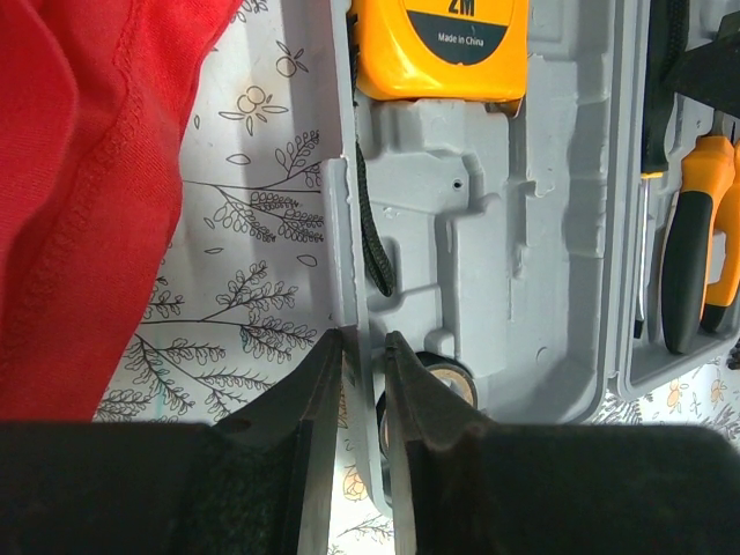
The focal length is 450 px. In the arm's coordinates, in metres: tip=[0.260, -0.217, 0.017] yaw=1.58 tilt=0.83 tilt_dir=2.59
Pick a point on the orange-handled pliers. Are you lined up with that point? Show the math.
Orange-handled pliers: at (708, 207)
Going straight down, the gripper lands at: (352, 334)
Error right in the picture ≈ 0.171 m
Error up in the picture ≈ 0.041 m
Picture right, in the arm's axes = (cos(yaw), sin(yaw)) = (cos(1.58), sin(1.58)) = (-0.009, 1.000)
Picture up, in the arm's axes = (-sin(yaw), cos(yaw)) = (-1.000, -0.009)
Move = error right × picture right + error up × picture up = 0.171 × (-0.009, 1.000) + 0.041 × (-1.000, -0.009) = (-0.043, 0.171) m
Target = tip + move = (0.260, -0.217) + (-0.043, 0.171) = (0.217, -0.046) m
Distance to move = √((-0.043)² + 0.171²) = 0.176 m
Lined up (within 0.02 m)? 0.176 ≥ 0.02, so no
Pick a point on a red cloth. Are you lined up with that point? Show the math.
Red cloth: at (98, 80)
Going straight down, the gripper lands at: (352, 334)
Error right in the picture ≈ -0.068 m
Error up in the picture ≈ 0.071 m
Picture right, in the arm's axes = (cos(yaw), sin(yaw)) = (cos(1.58), sin(1.58)) = (-0.009, 1.000)
Picture up, in the arm's axes = (-sin(yaw), cos(yaw)) = (-1.000, -0.009)
Move = error right × picture right + error up × picture up = -0.068 × (-0.009, 1.000) + 0.071 × (-1.000, -0.009) = (-0.070, -0.069) m
Target = tip + move = (0.260, -0.217) + (-0.070, -0.069) = (0.190, -0.286) m
Distance to move = √((-0.070)² + (-0.069)²) = 0.098 m
Lined up (within 0.02 m)? 0.098 ≥ 0.02, so no
